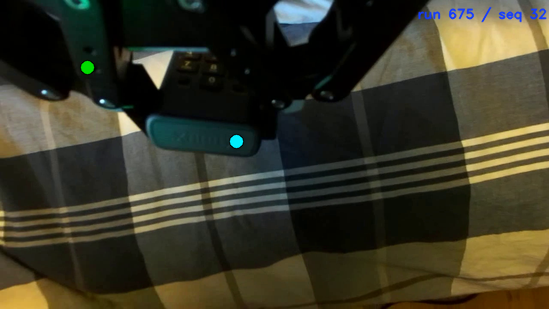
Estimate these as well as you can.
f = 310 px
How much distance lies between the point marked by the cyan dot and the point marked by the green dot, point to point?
approximately 6.7 centimeters
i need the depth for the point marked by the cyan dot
approximately 14.6 centimeters
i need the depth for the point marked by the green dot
approximately 9.4 centimeters
